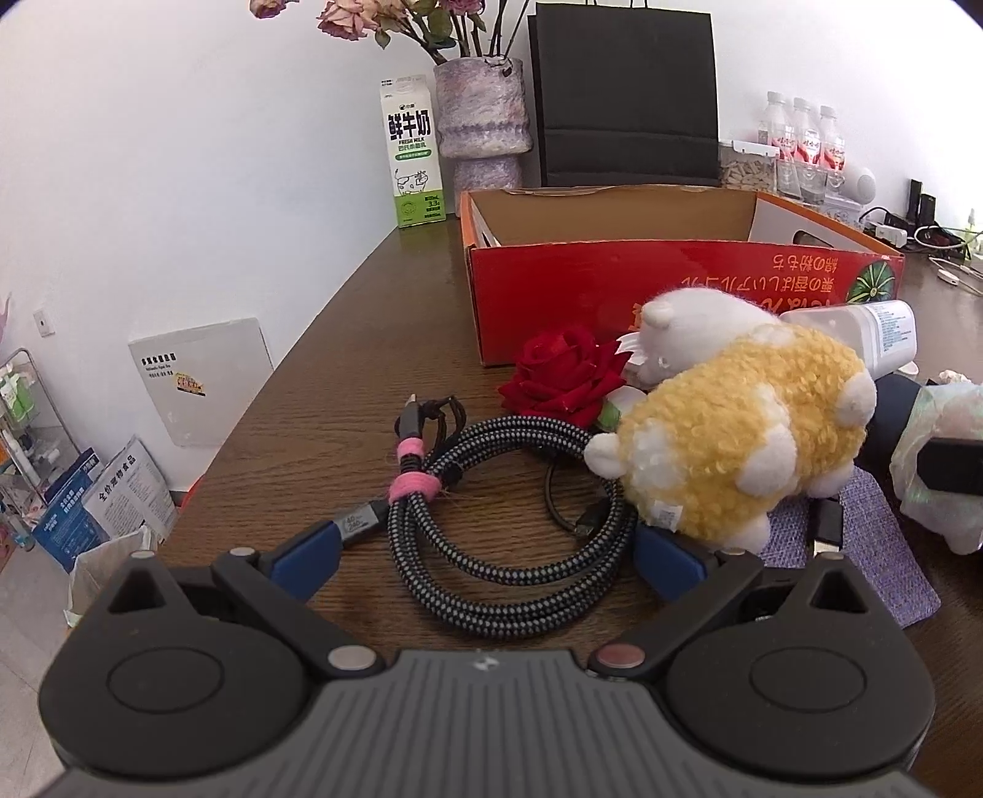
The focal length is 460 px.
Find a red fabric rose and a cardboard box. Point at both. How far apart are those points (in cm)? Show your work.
Red fabric rose: pixel (564, 378), depth ≈ 19.8 cm
Cardboard box: pixel (554, 259), depth ≈ 22.5 cm
Difference in the image plane ≈ 6.4 cm
Depth difference = 22.5 − 19.8 = 2.7 cm
Straight-line distance = √(difference in the image plane² + depth difference²) = √(6.4² + 2.7²) = 6.9 cm
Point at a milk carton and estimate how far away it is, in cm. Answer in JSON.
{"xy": [407, 109], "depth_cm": 53.6}
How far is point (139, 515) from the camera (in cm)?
100.2
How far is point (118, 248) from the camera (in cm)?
73.5
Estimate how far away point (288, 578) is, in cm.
10.1
